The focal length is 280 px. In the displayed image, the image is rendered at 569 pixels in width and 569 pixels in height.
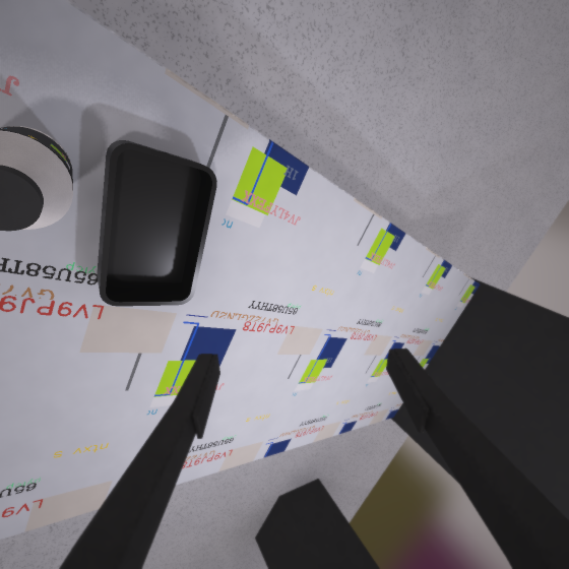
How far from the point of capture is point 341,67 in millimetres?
1021

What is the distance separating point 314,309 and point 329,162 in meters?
0.86

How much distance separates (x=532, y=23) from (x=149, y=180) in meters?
2.35

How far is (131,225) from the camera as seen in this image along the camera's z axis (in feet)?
0.99

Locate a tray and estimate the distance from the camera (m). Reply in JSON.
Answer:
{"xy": [152, 226], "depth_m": 0.313}

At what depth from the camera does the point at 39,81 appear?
0.22 m

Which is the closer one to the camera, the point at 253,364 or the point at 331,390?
the point at 253,364

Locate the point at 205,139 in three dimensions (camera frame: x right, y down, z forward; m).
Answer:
(-0.087, -0.160, 0.306)

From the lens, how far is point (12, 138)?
0.510ft

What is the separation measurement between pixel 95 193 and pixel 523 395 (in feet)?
4.02

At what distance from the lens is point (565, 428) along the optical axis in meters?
0.81

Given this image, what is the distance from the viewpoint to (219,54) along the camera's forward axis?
0.80 m

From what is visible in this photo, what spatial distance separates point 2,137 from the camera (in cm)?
15.3

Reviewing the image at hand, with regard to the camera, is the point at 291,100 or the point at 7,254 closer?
the point at 7,254

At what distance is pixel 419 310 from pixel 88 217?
82.8cm

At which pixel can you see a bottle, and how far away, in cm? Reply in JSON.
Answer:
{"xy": [41, 171], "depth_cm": 15.8}

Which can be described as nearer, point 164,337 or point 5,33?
point 5,33

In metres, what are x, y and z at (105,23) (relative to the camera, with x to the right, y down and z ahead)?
(-0.421, -0.612, 0.650)

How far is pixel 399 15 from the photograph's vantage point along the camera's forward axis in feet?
3.47
